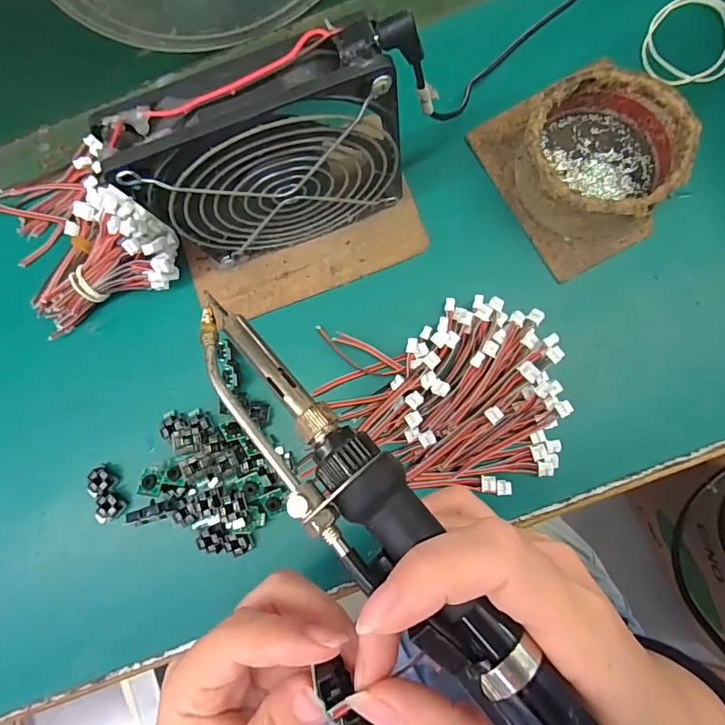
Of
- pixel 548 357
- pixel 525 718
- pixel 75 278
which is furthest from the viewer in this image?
pixel 75 278

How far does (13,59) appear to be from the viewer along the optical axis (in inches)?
13.37

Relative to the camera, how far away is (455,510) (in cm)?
18.4

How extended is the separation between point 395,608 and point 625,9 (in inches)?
14.34

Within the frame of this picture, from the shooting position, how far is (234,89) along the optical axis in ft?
0.570

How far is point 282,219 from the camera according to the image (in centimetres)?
25.6

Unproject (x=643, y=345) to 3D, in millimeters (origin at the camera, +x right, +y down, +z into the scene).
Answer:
(160, -10, 267)

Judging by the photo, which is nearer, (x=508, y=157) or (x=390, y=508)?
(x=390, y=508)

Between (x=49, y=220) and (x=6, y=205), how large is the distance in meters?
0.029

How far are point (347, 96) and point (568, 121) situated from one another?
16.9cm

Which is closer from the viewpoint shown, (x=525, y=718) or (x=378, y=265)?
(x=525, y=718)

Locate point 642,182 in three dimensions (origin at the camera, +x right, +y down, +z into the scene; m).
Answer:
(0.165, -0.106, 0.272)

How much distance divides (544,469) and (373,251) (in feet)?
0.519

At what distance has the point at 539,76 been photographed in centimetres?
28.9

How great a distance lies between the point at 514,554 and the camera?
12.1cm

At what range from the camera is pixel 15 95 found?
340 millimetres

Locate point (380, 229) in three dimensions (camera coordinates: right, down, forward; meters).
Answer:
(0.011, -0.082, 0.290)

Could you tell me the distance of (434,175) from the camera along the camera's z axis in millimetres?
298

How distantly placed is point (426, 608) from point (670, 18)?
1.200ft

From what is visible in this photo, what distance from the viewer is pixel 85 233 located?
0.293m

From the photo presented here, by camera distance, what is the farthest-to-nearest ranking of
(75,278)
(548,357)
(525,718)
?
(75,278) → (548,357) → (525,718)

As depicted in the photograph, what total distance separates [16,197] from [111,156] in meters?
0.194

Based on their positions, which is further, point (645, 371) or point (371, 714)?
point (645, 371)
